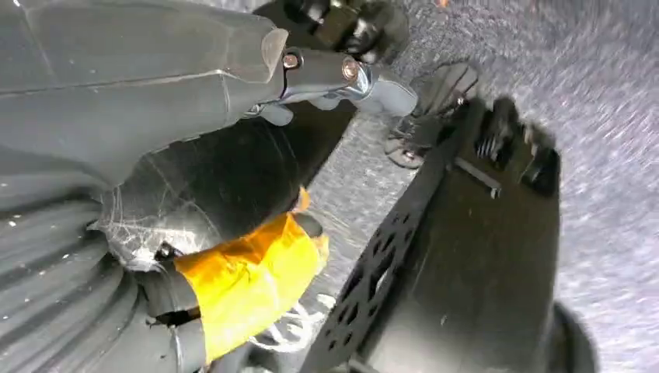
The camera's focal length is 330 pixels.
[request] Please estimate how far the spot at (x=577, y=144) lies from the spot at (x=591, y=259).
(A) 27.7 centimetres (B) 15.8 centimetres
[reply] A
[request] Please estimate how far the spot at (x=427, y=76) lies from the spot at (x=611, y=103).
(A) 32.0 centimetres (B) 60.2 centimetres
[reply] A
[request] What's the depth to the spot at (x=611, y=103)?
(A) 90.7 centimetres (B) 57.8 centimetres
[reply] B
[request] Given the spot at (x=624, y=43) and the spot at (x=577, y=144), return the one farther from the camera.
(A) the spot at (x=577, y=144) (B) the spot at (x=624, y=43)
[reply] A
